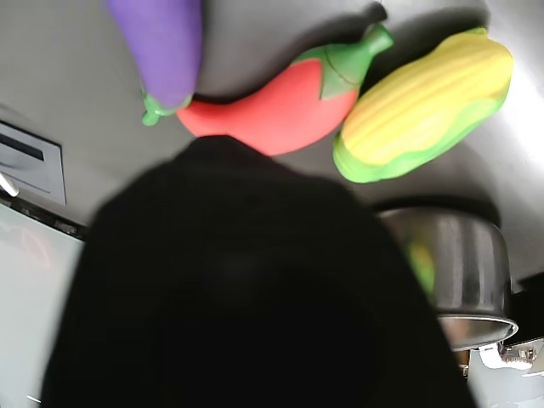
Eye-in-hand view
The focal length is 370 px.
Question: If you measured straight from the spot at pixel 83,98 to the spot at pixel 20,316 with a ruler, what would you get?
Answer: My estimate is 350mm.

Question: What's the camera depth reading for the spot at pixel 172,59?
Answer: 163mm, roughly.

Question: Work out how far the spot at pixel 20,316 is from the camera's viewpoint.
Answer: About 397mm from the camera.

